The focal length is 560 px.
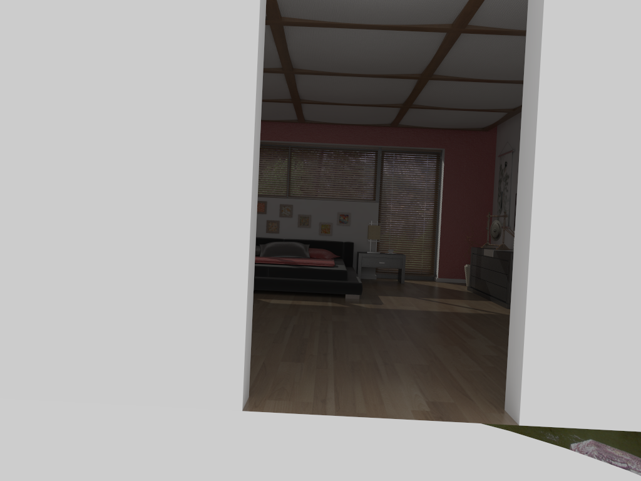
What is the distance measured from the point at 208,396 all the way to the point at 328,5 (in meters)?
2.76

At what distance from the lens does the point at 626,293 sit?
2.38 m

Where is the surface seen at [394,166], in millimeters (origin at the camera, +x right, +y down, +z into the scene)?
(1189, -1199, 8975)

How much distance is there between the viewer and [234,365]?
2.41 meters

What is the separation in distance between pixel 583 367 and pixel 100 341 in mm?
2089

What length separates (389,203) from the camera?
895 centimetres

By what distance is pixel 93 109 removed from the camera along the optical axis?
2.39 meters

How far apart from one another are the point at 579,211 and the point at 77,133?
2.17 metres

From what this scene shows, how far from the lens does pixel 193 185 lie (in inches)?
94.1

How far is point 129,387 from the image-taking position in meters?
2.42

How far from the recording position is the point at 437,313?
548cm

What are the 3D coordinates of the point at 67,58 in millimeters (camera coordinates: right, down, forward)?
(-1083, -780, 2381)

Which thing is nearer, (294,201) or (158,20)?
(158,20)

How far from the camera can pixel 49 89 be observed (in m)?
2.39

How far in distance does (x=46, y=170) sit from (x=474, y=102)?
517cm

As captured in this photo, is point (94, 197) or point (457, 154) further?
point (457, 154)

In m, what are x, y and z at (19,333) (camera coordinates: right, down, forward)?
(-1.31, 0.41, 2.42)

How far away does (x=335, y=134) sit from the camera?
8738 mm

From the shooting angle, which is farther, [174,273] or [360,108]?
[360,108]

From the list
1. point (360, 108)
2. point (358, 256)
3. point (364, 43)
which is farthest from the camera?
point (358, 256)

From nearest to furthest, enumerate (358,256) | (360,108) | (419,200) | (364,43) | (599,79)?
(599,79), (364,43), (360,108), (358,256), (419,200)

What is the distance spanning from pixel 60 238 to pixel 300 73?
12.6 feet

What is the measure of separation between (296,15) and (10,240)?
8.89ft
